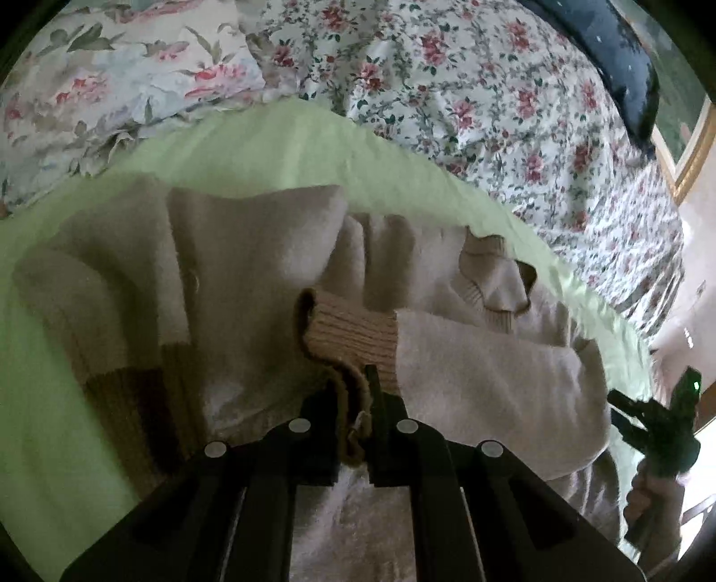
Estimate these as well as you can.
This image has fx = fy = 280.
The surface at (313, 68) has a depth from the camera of 11.6 inches.
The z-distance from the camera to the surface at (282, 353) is 5.1 inches.
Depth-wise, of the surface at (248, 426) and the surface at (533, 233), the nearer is the surface at (248, 426).
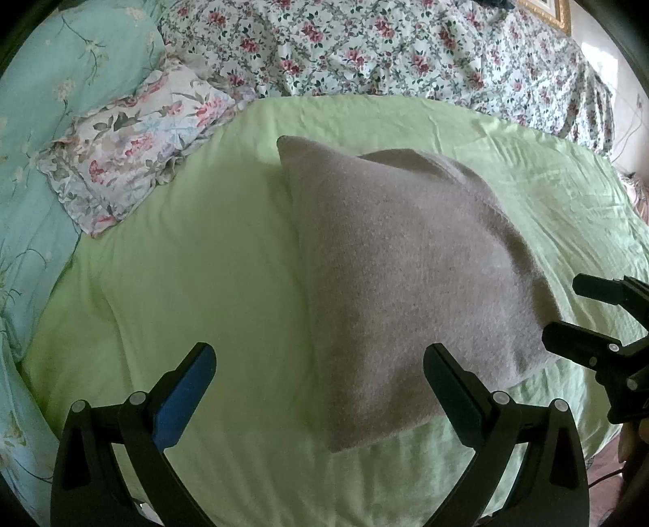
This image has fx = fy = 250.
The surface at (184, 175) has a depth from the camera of 14.2 inches.
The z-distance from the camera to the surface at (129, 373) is 7.2 inches.
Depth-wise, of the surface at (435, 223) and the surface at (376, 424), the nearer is the surface at (376, 424).
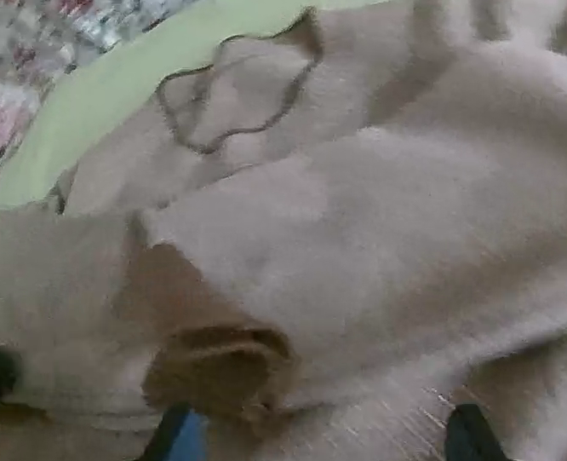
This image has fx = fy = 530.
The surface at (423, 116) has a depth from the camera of 9.3 inches.
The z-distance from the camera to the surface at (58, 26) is 22.1 inches.
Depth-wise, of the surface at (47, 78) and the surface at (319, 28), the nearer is the surface at (319, 28).
